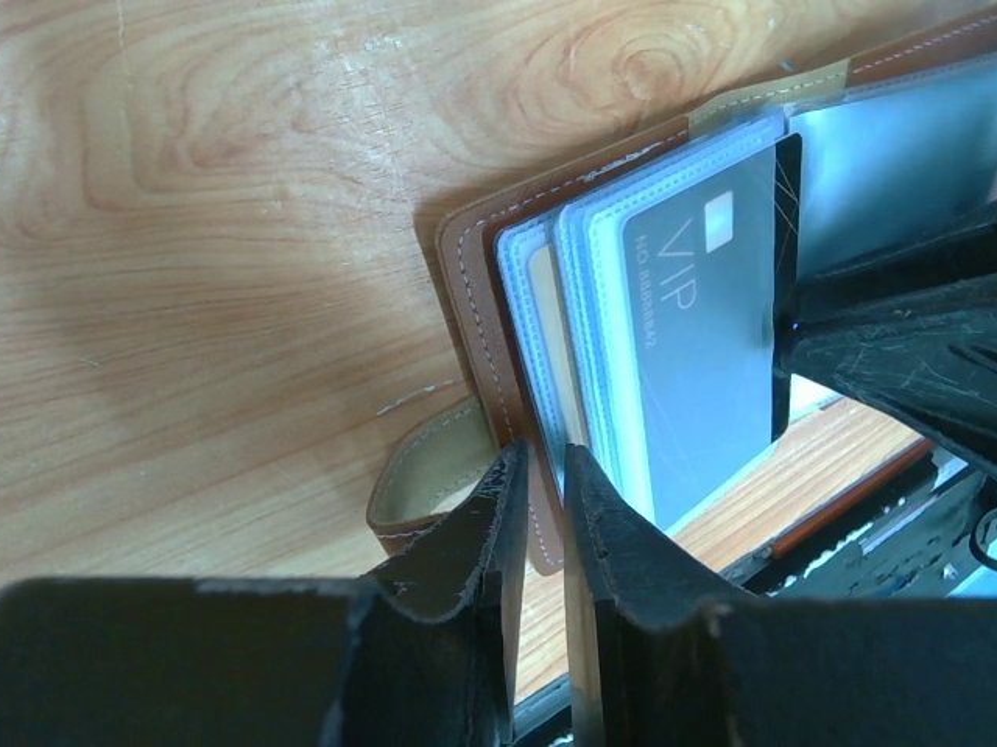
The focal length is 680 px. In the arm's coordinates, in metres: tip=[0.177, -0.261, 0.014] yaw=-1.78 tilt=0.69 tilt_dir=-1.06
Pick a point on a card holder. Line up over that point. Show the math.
Card holder: at (994, 30)
Spot straight below the gripper: (524, 440)
Offset right in the image ~ 0.123 m
Offset up in the image ~ 0.089 m
Image right, in the arm's axes = (cos(yaw), sin(yaw)) = (cos(-1.78), sin(-1.78)) = (-0.208, -0.978)
Image up, in the arm's axes = (-sin(yaw), cos(yaw)) = (0.978, -0.208)
Move = offset right * image right + offset up * image up = 0.123 * (-0.208, -0.978) + 0.089 * (0.978, -0.208) = (0.061, -0.139) m
Goal = tip + move = (0.177, -0.261) + (0.061, -0.139) = (0.238, -0.400) m
Length of the move = sqrt(0.061**2 + (-0.139)**2) = 0.152 m
Lined up already (within 0.02 m)? 0.152 >= 0.02, so no
